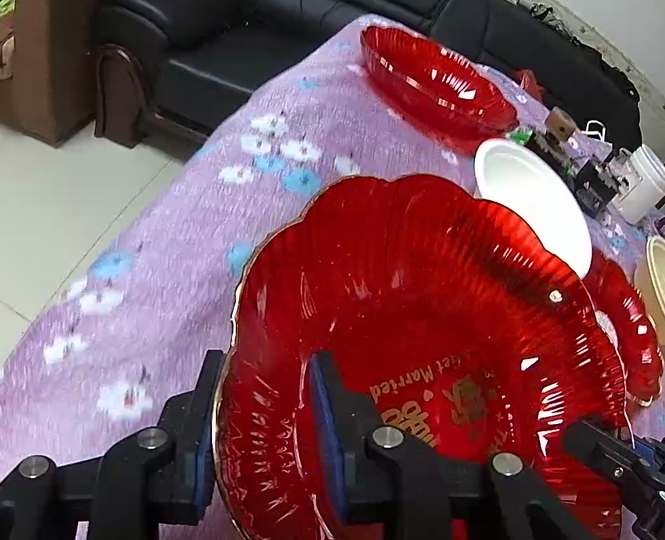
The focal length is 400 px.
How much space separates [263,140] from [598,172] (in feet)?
1.383

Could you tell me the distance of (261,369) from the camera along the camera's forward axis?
0.406 feet

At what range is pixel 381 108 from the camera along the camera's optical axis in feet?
1.164

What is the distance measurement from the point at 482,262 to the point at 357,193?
8.5cm

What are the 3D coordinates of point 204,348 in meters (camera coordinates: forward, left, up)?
(0.162, 0.054, -0.034)

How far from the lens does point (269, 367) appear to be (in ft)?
0.418

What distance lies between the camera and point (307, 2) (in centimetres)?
117.5

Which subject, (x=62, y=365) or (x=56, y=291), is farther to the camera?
(x=56, y=291)

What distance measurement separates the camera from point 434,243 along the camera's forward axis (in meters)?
0.192

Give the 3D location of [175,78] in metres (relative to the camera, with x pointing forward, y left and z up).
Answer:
(0.982, 0.437, 0.555)

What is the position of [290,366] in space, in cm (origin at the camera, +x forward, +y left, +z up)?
(13.6, 1.4, -3.4)

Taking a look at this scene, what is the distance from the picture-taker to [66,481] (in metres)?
0.060

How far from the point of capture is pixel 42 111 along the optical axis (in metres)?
0.958

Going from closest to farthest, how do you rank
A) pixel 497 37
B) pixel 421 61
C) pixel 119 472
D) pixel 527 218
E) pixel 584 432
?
pixel 119 472
pixel 584 432
pixel 527 218
pixel 421 61
pixel 497 37

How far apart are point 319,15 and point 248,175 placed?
1.269 m

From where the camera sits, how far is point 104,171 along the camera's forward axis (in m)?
1.113

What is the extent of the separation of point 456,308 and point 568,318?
67 millimetres

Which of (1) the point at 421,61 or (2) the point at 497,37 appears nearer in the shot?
(1) the point at 421,61

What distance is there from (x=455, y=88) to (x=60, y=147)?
1293 mm

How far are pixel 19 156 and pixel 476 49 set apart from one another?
1675 millimetres

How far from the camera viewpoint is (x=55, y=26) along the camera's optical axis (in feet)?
2.438

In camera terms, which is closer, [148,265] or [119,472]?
[119,472]

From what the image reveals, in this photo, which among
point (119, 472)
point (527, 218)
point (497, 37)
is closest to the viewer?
point (119, 472)
